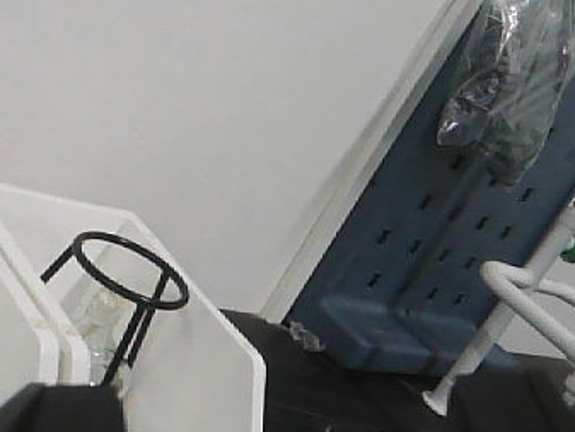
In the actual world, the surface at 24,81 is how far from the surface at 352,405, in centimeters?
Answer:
It's about 46.2 cm.
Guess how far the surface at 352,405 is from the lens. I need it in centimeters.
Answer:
Estimated at 87.6 cm.
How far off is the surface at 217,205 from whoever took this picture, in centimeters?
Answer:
85.0 cm from the camera.
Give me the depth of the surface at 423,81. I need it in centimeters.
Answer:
Depth: 85.0 cm.
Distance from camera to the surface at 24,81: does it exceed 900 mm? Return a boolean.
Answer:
false
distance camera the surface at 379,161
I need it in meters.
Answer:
Depth: 0.873 m.
